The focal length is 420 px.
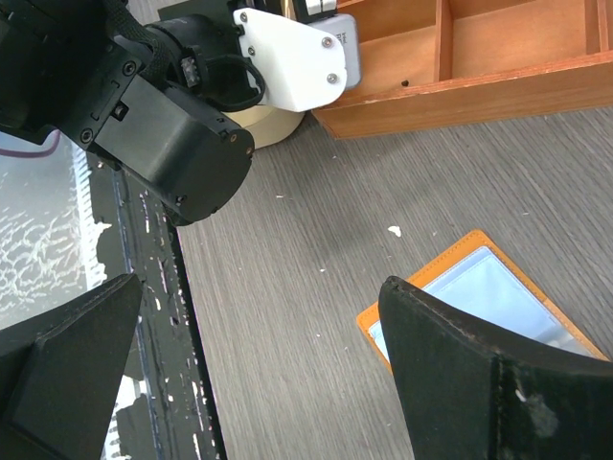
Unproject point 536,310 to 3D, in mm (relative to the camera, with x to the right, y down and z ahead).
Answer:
(132, 46, 252)

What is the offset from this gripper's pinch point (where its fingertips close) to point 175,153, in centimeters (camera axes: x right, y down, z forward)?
(-3.8, -5.3, 2.7)

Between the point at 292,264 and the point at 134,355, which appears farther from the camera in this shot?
the point at 134,355

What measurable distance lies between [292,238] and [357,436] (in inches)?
6.08

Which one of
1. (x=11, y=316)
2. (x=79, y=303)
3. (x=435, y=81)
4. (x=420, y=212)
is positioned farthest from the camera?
(x=11, y=316)

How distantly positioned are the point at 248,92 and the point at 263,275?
0.149 meters

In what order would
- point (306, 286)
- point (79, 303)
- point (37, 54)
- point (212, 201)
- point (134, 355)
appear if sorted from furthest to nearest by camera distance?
1. point (134, 355)
2. point (306, 286)
3. point (212, 201)
4. point (37, 54)
5. point (79, 303)

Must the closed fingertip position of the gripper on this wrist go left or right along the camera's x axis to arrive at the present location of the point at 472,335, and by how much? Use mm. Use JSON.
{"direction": "right", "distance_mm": 54}

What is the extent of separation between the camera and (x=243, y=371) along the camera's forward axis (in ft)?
1.092

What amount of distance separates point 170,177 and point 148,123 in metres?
0.026

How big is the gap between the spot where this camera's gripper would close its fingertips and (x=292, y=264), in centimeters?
19.1

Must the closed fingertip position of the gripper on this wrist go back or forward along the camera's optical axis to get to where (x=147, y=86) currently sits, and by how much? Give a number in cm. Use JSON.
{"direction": "forward", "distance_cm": 2.8}

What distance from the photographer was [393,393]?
281 mm

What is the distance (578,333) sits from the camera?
24.7 centimetres

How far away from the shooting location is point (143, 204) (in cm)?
43.6

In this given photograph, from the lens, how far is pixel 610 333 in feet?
0.798

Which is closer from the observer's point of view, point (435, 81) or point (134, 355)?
point (435, 81)

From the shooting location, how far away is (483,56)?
1.026 ft

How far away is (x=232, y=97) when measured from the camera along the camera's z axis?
0.279 m

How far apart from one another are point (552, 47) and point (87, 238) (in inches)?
18.48

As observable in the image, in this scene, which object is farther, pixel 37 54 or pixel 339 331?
pixel 339 331

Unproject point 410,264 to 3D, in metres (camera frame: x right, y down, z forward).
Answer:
(0.072, 0.024, 0.299)

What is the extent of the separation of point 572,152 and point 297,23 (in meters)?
0.188

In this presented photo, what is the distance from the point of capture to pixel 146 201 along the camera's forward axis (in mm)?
435

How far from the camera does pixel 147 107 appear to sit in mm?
176

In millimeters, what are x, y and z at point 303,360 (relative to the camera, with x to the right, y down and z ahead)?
(-3, 99, 314)

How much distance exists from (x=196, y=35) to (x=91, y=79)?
0.292 feet
